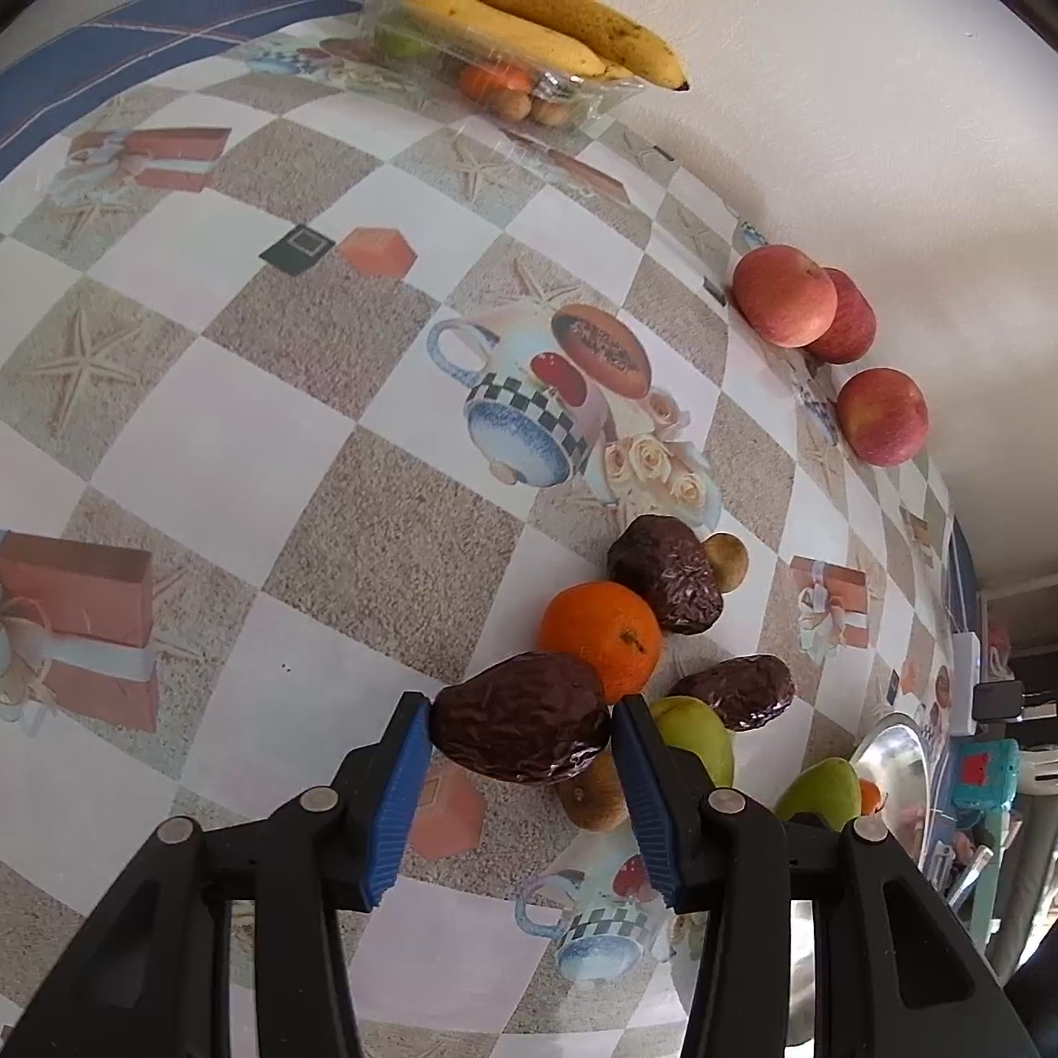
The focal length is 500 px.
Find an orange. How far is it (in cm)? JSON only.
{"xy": [600, 622], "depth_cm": 14.2}
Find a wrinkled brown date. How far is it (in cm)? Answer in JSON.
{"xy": [532, 718], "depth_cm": 11.1}
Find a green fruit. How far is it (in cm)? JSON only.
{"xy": [686, 721], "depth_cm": 14.9}
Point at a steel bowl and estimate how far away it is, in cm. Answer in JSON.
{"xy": [889, 758], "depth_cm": 25.7}
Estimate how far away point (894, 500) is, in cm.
35.2
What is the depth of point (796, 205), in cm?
29.0
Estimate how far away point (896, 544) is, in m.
0.31
